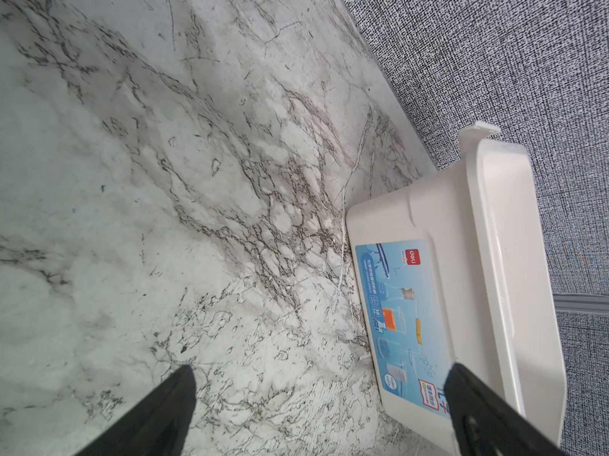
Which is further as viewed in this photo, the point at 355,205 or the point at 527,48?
the point at 527,48

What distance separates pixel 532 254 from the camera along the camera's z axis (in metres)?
0.339

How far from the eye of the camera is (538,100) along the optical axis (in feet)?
1.381

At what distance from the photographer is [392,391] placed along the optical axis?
1.028 feet

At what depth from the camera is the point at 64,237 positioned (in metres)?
0.177

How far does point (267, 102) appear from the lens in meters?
0.290

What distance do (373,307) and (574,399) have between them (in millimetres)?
753

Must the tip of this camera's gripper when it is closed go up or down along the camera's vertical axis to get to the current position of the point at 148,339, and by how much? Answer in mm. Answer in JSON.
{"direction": "down", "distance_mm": 25}

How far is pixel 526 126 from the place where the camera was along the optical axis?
0.458 metres

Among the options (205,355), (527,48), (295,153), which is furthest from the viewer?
(527,48)

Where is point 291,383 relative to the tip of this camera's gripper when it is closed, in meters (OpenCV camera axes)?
(-0.018, 0.099, 0.170)

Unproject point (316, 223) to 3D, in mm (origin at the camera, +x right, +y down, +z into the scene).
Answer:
(16, -4, 311)

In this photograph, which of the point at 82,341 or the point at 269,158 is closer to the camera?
the point at 82,341

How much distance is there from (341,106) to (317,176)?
119 millimetres

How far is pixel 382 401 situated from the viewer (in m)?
0.334

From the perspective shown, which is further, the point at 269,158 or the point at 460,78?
the point at 460,78

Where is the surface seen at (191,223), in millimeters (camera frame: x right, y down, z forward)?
(-95, -3, 225)

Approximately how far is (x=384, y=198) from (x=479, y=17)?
33.7cm

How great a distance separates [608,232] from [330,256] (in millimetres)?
686

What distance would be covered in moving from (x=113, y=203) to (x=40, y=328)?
83mm

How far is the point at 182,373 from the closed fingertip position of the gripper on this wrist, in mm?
47

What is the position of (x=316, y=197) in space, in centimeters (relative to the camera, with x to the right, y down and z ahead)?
(1.7, -3.5, 31.7)

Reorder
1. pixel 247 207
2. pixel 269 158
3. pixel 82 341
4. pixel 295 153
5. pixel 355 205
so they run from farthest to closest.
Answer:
pixel 355 205, pixel 295 153, pixel 269 158, pixel 247 207, pixel 82 341

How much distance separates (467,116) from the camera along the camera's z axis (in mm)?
487

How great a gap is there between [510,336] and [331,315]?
0.576 ft

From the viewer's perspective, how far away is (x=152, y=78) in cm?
22.1

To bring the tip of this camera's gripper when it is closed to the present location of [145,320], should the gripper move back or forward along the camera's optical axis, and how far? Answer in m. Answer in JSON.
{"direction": "forward", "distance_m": 0.104}
